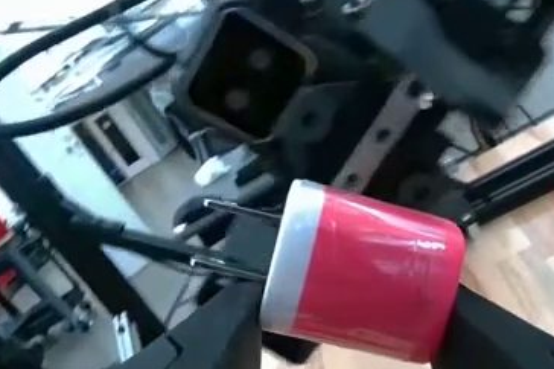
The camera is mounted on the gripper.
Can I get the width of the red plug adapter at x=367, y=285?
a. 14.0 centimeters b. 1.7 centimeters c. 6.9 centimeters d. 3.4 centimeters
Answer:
d
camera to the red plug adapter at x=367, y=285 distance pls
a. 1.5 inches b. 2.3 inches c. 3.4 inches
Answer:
c
